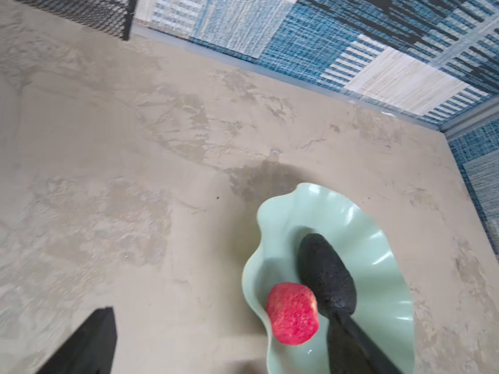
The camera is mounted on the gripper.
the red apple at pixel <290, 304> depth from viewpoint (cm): 30
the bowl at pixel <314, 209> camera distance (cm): 38
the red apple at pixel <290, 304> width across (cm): 5
